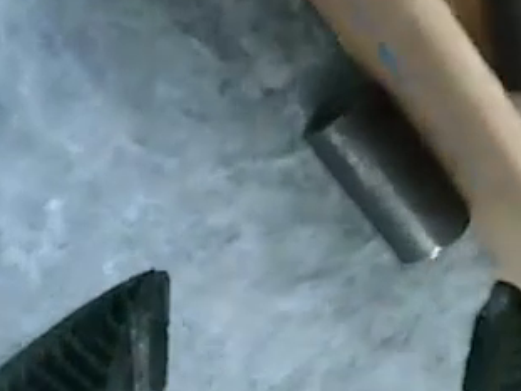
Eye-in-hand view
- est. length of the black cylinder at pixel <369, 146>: 3.5 centimeters
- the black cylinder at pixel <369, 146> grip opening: 1.7 centimeters
